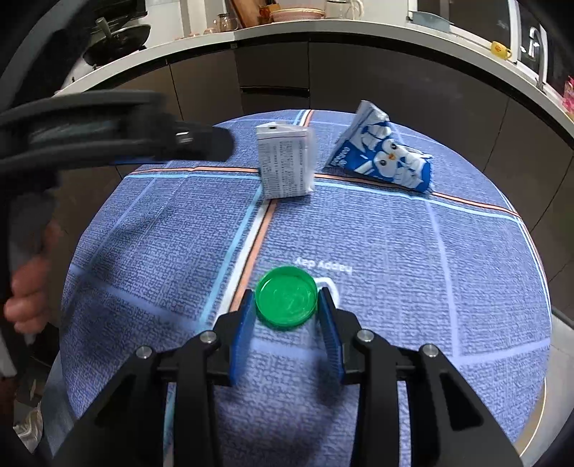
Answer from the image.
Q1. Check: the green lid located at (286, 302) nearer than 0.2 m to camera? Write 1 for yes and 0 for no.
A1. 1

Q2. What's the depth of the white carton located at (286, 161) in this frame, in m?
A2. About 0.159 m from the camera.

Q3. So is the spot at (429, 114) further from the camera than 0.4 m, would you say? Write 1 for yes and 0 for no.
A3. 1

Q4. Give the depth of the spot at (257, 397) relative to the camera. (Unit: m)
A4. 0.096 m, roughly.

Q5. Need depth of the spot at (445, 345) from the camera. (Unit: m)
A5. Estimated at 0.102 m.

